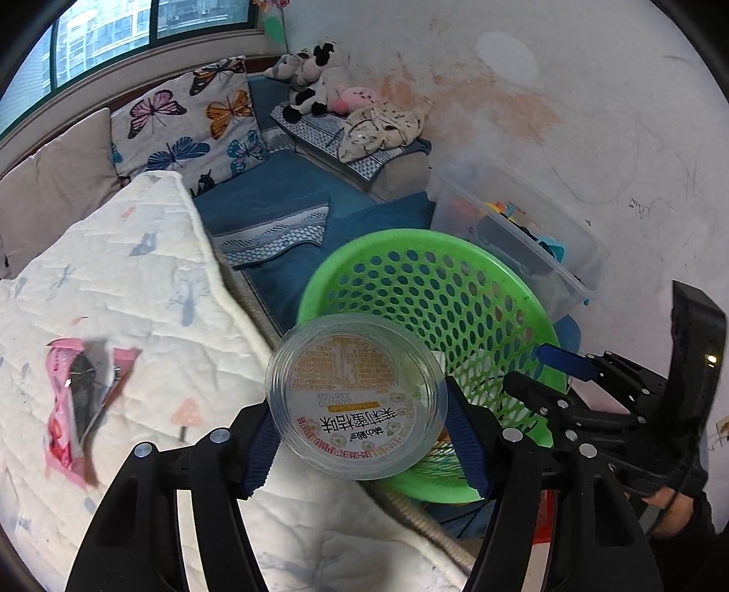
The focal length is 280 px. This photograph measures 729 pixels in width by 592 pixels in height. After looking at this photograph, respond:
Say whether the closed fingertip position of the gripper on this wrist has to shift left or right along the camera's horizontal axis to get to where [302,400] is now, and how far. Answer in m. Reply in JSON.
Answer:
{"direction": "left", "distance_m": 0.023}

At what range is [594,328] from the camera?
66.7 centimetres

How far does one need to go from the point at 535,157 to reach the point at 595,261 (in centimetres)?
33.1

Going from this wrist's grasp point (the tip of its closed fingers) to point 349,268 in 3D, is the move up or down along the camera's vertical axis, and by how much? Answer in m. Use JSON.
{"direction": "up", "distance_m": 0.074}

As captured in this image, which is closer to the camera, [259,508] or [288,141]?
[259,508]

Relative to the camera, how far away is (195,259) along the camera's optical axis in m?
0.24

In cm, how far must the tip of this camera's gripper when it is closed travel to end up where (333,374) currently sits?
2.4

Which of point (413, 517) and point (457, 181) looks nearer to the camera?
point (413, 517)

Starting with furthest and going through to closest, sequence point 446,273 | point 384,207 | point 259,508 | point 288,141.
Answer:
point 288,141 → point 384,207 → point 446,273 → point 259,508

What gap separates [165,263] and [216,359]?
0.437 feet

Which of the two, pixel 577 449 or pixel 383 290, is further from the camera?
pixel 383 290

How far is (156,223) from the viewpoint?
0.27 m

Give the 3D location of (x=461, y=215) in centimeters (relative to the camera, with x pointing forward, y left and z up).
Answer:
(55.8, -21.3, 20.4)

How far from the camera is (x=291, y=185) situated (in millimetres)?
881

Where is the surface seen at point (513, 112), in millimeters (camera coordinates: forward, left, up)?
(554, -422, 552)

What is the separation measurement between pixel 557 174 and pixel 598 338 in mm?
525

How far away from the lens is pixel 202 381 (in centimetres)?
17.6

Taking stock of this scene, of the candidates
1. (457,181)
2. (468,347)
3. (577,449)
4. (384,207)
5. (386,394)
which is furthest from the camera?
(384,207)

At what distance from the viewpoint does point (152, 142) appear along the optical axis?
60.6 cm

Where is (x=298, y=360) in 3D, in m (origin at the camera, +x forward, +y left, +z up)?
(0.109, 0.026, -0.020)

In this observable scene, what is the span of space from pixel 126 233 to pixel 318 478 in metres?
0.35

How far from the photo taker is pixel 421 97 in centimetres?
73.7

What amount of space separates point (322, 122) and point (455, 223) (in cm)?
68.4

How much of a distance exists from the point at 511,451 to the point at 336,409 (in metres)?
0.07

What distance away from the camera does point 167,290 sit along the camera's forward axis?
8.51 inches

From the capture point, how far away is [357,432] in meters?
0.10

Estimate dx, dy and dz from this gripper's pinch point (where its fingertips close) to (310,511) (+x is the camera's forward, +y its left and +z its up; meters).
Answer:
(0.010, 0.032, -0.091)
